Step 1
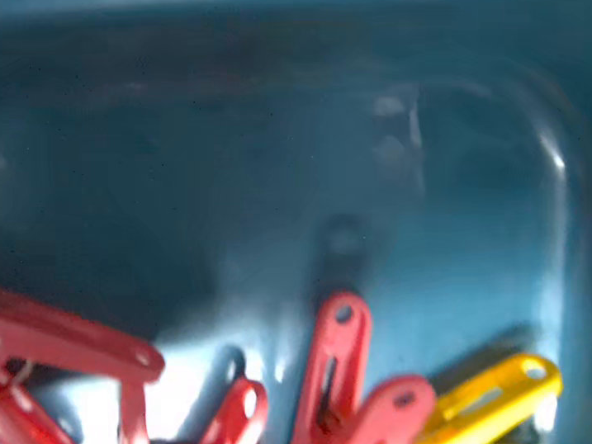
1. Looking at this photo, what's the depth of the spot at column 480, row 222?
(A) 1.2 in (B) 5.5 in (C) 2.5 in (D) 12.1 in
(B) 5.5 in
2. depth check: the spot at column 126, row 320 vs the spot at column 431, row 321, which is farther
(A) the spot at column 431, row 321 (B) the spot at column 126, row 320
(A) the spot at column 431, row 321
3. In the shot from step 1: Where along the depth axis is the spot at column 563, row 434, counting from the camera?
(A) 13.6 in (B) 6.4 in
(B) 6.4 in
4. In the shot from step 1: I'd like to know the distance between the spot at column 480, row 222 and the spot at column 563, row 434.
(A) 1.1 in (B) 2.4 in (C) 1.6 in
(B) 2.4 in
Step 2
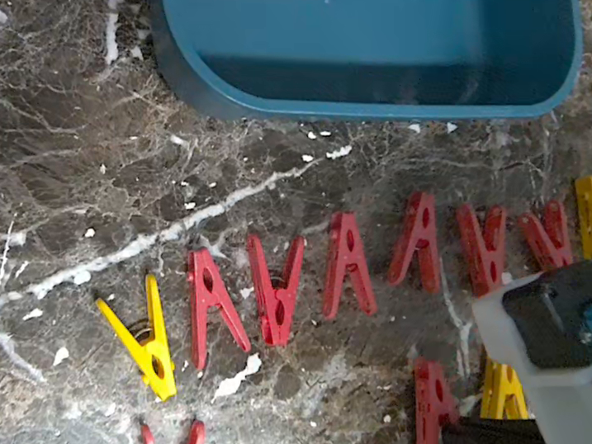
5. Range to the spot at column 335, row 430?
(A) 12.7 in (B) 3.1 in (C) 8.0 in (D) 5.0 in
(A) 12.7 in
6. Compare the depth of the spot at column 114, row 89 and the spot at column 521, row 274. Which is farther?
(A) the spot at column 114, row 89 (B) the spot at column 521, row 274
(B) the spot at column 521, row 274
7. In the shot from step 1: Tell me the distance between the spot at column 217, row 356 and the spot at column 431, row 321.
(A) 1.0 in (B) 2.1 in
(B) 2.1 in
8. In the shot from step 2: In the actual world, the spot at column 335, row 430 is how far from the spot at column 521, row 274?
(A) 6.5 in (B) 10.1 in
(A) 6.5 in
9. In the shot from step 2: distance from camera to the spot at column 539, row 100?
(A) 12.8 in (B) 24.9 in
(A) 12.8 in
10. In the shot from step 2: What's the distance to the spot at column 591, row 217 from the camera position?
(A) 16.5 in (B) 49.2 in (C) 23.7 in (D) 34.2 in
(A) 16.5 in
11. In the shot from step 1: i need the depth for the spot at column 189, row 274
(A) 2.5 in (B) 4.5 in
(B) 4.5 in
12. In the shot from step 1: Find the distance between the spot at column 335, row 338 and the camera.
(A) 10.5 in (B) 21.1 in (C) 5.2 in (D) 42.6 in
(C) 5.2 in
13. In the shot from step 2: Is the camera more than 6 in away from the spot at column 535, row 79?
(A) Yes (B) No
(A) Yes
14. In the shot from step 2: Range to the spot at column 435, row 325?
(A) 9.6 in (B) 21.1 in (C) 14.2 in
(C) 14.2 in
